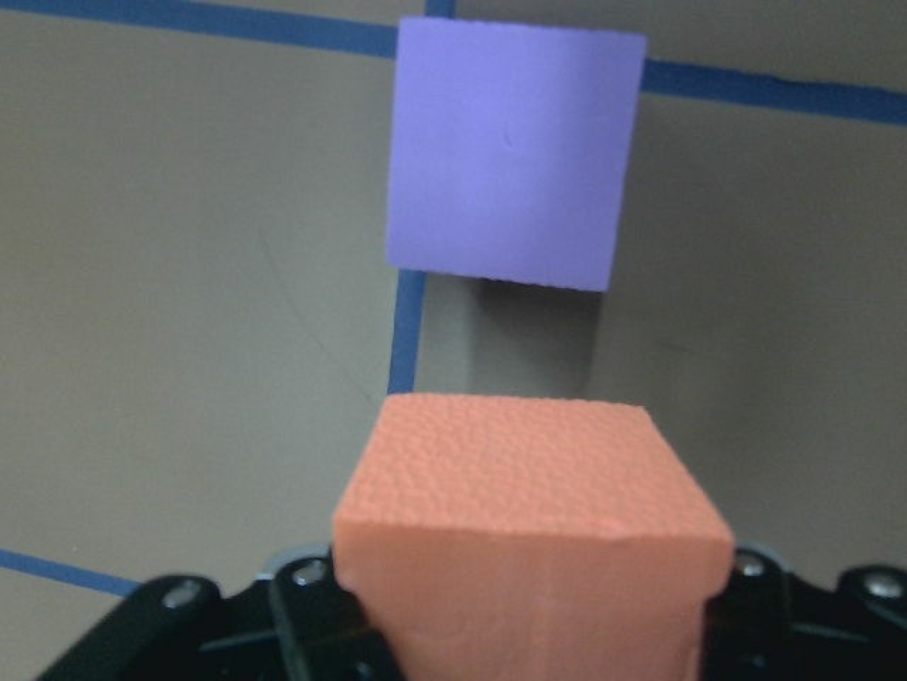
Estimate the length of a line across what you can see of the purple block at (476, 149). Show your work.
True span ≈ 5.9 cm
Edges: (391, 142), (628, 164)
Span in pixels = √((628 - 391)² + (164 - 142)²) = 238 px
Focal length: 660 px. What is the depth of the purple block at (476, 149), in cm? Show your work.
Distance = focal length · true span / span in pixels = 660 · 5.9 / 238 = 16.4 cm
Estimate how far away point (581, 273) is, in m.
0.172
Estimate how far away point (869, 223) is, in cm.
21.7
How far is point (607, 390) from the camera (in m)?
0.246
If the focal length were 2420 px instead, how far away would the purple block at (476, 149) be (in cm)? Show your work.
Distance = focal length · true span / span in pixels = 2420 · 5.9 / 238 = 60.0 cm
